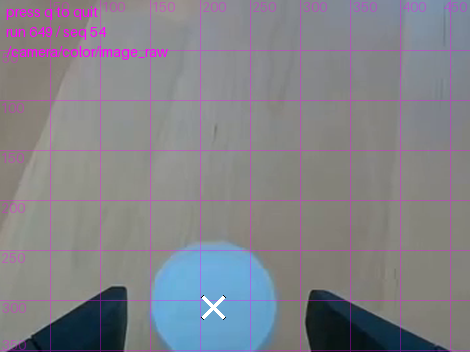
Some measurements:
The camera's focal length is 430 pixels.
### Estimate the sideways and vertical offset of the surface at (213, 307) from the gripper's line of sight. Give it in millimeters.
3 millimetres left, 13 millimetres up

